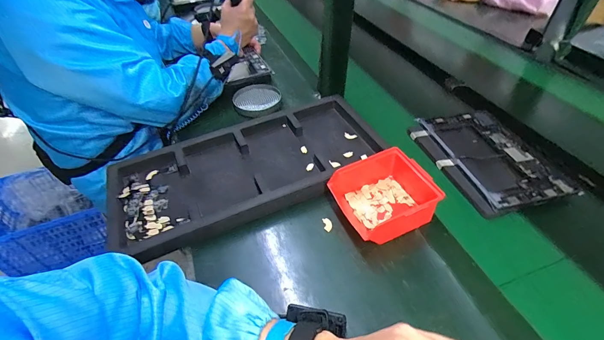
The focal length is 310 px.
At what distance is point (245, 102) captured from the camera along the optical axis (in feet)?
2.455

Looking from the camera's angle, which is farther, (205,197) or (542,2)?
(542,2)

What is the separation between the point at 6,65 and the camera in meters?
0.569

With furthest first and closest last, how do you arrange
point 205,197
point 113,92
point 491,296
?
point 113,92, point 205,197, point 491,296

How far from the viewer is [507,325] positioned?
0.379m

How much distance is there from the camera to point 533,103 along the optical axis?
96.4 centimetres

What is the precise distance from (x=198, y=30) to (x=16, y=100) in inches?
20.24

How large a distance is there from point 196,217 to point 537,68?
3.457 feet

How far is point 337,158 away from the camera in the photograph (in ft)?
1.932

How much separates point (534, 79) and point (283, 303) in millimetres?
1015

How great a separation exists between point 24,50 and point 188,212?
40.8cm

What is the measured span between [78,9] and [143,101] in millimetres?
186

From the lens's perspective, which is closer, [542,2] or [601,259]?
[601,259]

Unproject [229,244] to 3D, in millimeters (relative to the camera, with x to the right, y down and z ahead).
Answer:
(-118, 121, 501)

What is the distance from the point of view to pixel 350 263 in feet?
1.473

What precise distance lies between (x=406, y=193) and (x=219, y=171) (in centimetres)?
34.3

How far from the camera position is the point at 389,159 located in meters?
0.522

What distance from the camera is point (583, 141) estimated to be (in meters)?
0.947

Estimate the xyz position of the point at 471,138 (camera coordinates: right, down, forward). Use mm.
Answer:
(344, -65, 627)

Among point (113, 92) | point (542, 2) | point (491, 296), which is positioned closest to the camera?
point (491, 296)

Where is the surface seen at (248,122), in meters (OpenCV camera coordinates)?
(-0.113, -0.099, 0.649)

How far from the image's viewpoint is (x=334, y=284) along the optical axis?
0.426 meters

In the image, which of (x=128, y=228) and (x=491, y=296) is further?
(x=128, y=228)
